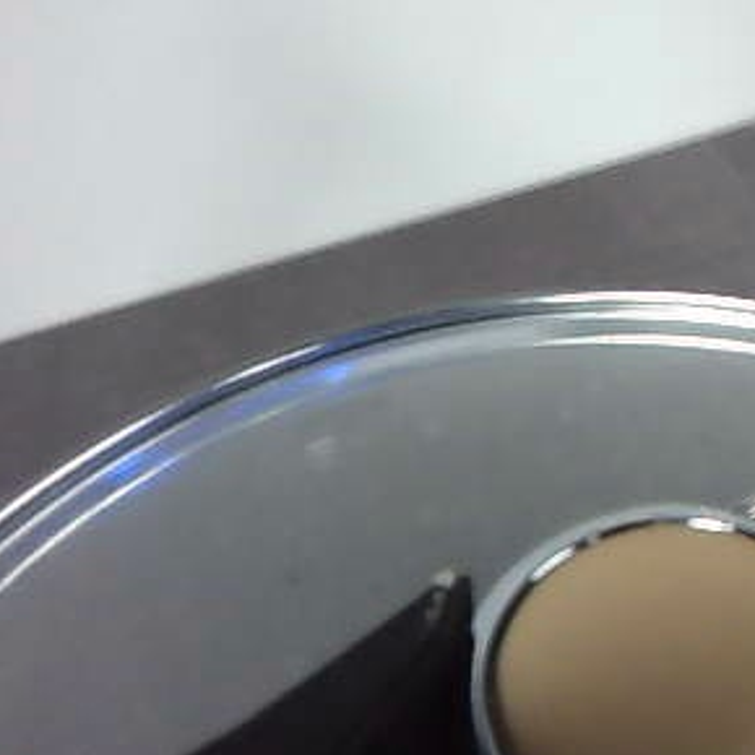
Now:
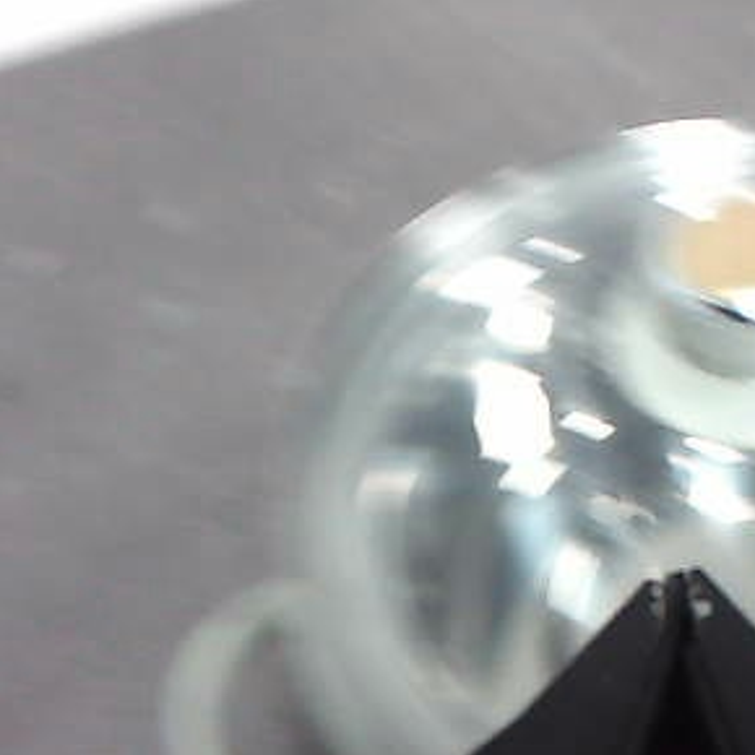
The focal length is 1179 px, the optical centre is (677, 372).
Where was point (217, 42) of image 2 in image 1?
[463, 246]
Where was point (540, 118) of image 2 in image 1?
hidden
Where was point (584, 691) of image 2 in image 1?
on the gripper
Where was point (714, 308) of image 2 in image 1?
out of view
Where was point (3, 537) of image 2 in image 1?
hidden
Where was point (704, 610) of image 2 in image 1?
on the gripper
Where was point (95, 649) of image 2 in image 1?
out of view
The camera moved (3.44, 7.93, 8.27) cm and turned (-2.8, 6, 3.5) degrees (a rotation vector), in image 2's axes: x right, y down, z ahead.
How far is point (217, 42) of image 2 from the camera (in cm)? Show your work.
Same point in image 1: (463, 246)
Lens distortion: small
Without the rotation = (463, 246) rotated by (2.8, -6, -3.5) degrees = (321, 201)
Shift in y = 201 − 42 = 159 px
Pixels from centre = 201 − 372 = -171 px
Depth = (focal length × move down − pixels from centre × move ahead) ÷ shift = (1179 × 7.93 − (-171) × 8.27) ÷ 159 = (9349.47 − (-1414.17)) ÷ 159 = 10763.64 ÷ 159 = 67.7 cm
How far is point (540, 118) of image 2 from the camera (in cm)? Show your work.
Same point in image 1: hidden, so can't triangulate
Estimated depth ≈ 62.4 cm
